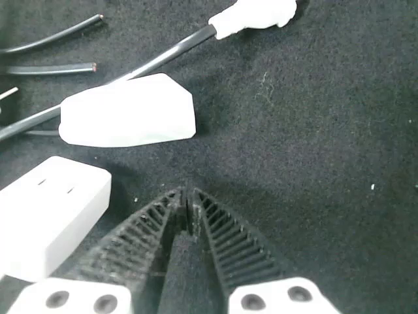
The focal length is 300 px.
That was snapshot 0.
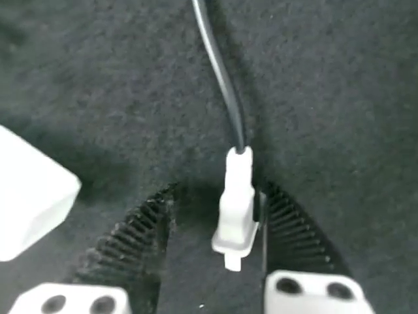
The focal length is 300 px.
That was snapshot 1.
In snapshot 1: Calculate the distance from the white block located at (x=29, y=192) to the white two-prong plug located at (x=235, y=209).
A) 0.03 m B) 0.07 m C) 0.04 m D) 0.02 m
B
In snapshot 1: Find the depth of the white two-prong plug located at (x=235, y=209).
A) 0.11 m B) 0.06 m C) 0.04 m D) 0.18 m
A
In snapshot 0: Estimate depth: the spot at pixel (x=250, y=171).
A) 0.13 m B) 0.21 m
A
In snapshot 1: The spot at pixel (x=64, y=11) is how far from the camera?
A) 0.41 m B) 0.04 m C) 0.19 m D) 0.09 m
D
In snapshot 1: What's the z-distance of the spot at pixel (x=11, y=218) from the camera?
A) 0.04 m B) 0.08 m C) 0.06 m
B
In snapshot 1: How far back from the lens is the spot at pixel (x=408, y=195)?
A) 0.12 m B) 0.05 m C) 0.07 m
A
